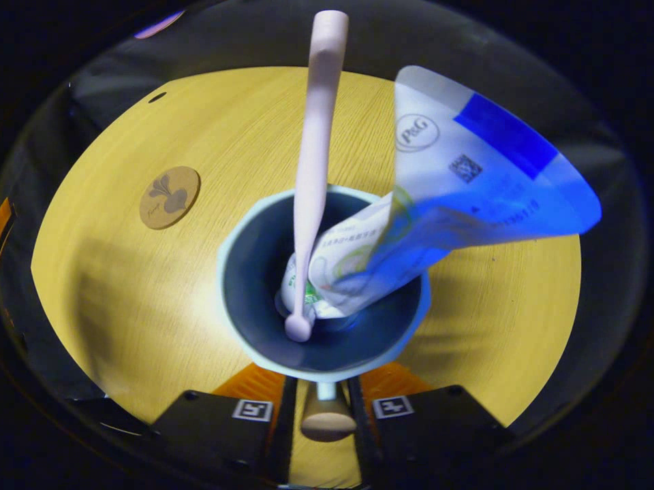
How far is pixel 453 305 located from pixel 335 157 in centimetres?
20.3

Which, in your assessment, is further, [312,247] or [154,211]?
[154,211]

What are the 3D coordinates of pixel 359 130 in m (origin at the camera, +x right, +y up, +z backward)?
(0.040, 0.159, -0.231)

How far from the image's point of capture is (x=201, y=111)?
245 millimetres

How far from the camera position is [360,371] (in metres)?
0.06

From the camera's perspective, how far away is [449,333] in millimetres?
160

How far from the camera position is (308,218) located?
0.271 feet

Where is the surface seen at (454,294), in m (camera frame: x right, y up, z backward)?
(0.118, -0.050, -0.172)

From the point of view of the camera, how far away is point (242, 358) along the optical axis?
15.0 cm

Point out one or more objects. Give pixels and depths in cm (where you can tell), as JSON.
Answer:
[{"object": "cup", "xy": [265, 272]}, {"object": "coaster", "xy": [169, 197], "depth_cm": 19.1}]

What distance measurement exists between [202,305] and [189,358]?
6.3cm

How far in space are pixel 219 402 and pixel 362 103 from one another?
37.4 centimetres

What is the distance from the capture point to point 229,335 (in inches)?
6.17

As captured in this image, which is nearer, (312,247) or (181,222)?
(312,247)

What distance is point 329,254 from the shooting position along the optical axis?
78 millimetres

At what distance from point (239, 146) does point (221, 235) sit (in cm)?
12.6

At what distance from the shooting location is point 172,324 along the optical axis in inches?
6.07
